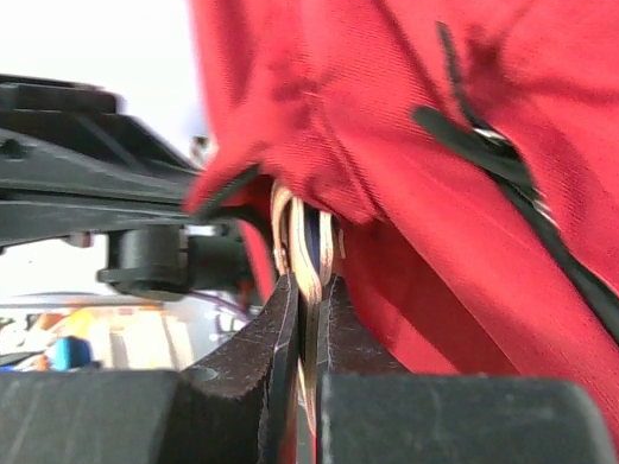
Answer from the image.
### Find the depth of point x=453, y=172. Use mm.
144

### How far is point x=471, y=294 from me, looking through this camera (mm)?
127

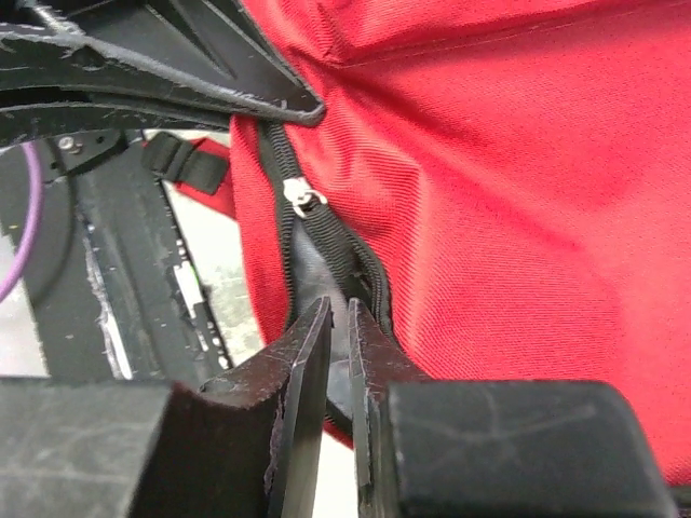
### Find the depth of point x=513, y=73. Use mm.
167

### How far is point x=236, y=313 from me, looking through this camera (mm)?
270

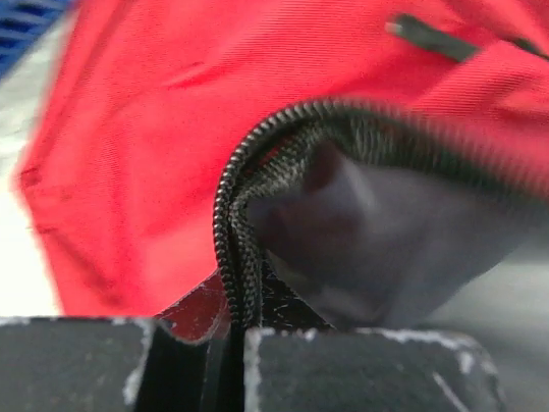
### Find the depth of point x=383, y=393. Use mm.
31

### How far is point x=55, y=249 from me, looking through this camera (mm)?
263

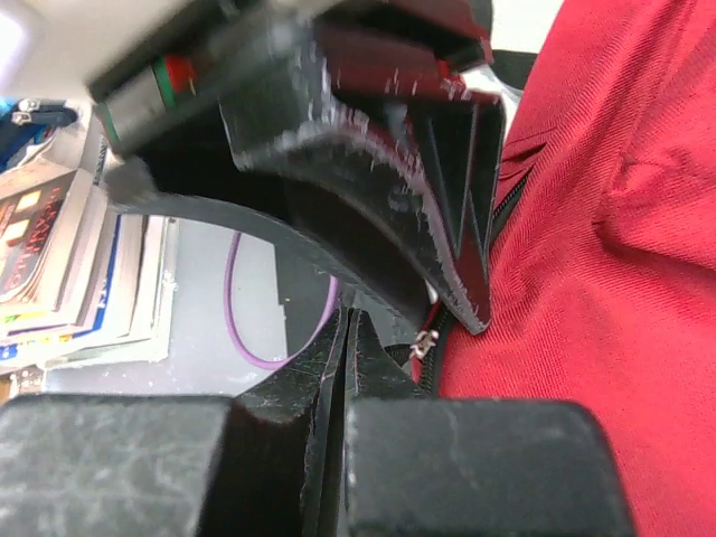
### Find the depth of point x=241, y=216. Use mm.
116

### How far is point x=633, y=85 from me, looking through this camera (mm)?
166

